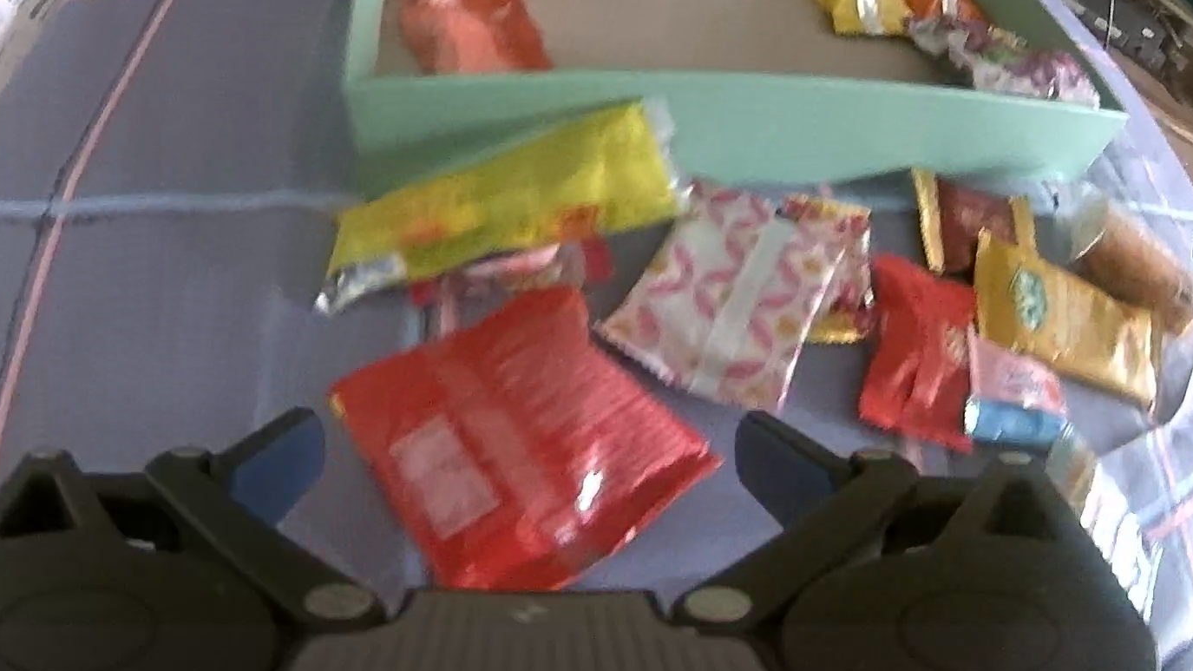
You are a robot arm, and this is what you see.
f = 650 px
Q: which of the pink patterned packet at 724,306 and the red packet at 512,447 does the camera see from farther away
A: the pink patterned packet
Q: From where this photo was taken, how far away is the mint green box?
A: 213 mm
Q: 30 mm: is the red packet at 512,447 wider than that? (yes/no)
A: yes
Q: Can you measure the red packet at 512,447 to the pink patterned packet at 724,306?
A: 80 mm
